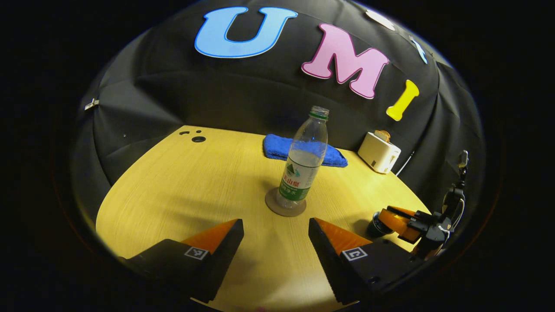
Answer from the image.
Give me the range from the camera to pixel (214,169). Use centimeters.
32.1 centimeters
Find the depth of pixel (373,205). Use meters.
0.311 meters
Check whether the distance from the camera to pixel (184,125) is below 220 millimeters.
no
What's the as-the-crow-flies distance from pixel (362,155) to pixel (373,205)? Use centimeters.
38.2 centimeters
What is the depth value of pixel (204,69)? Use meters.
0.347 meters
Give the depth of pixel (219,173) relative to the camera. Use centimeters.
31.0 centimeters
